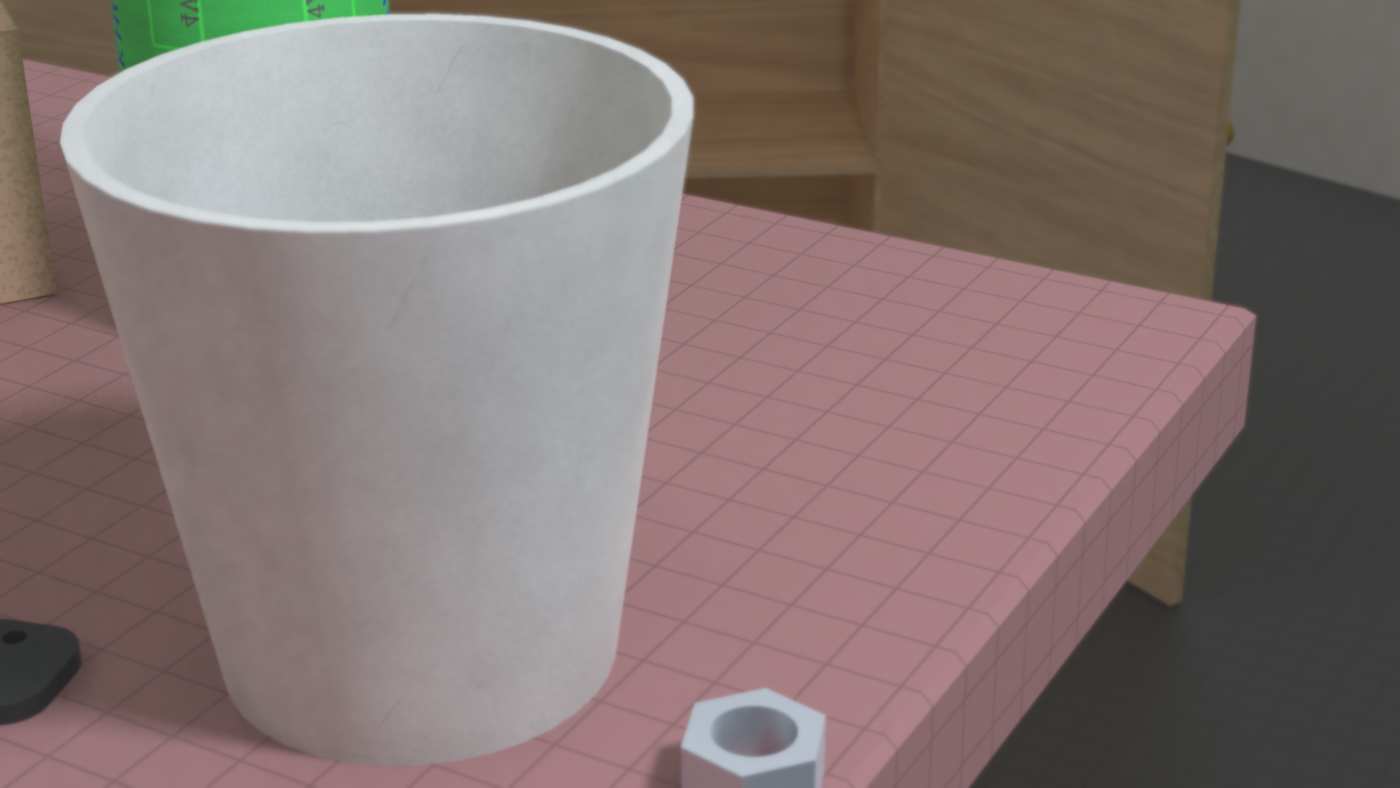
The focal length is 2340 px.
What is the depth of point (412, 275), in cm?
29.8
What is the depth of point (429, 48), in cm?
37.1
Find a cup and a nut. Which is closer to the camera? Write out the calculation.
Cup: at (395, 366), depth ≈ 30.6 cm
Nut: at (753, 743), depth ≈ 34.5 cm
Comparison: 30.6 < 34.5
Closer: cup
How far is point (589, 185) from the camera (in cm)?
30.6
